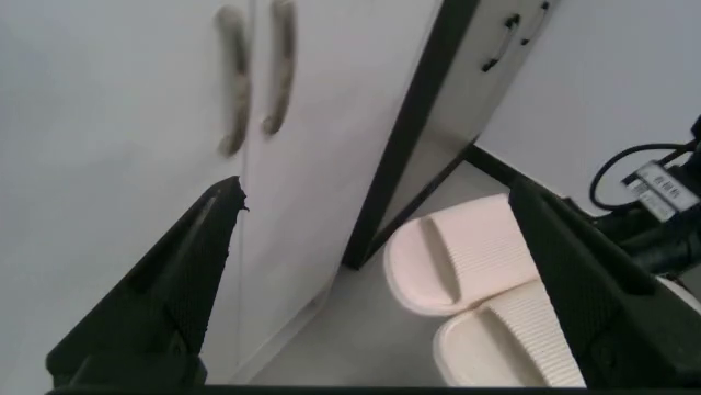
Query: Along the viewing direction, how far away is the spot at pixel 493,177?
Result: About 140.0 centimetres.
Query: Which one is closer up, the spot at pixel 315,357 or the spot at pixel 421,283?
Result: The spot at pixel 421,283.
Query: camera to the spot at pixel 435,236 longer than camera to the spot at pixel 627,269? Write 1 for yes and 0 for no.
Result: 1
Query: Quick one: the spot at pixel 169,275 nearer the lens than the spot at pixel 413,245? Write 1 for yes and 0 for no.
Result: 1
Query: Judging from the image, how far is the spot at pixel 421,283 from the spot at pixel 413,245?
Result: About 3.7 centimetres.
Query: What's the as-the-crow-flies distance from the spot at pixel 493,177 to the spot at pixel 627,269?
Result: About 141.5 centimetres.
